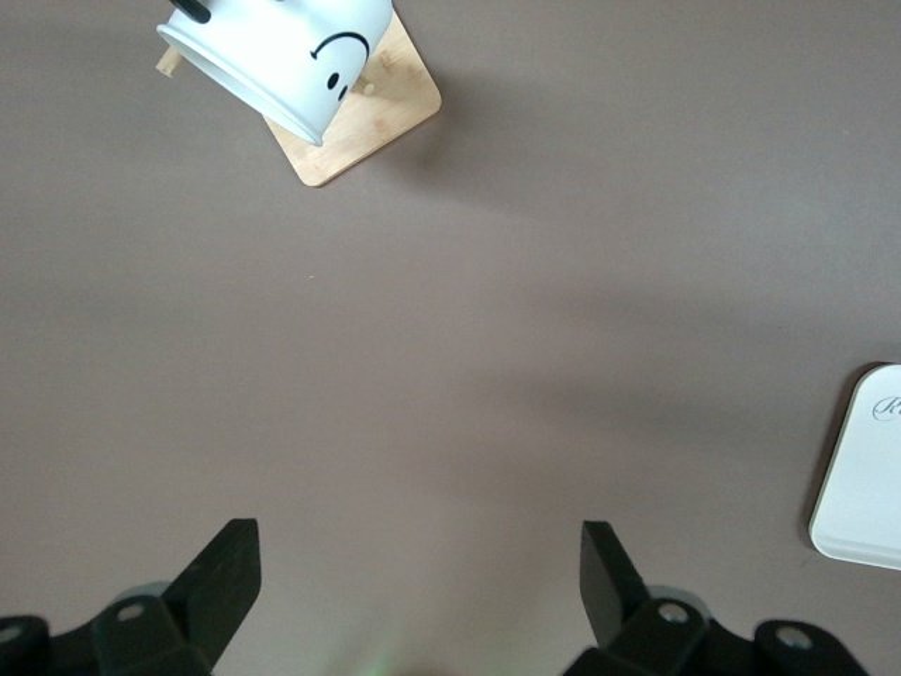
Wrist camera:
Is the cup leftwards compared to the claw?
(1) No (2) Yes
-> (2)
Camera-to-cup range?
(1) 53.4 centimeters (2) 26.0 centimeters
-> (2)
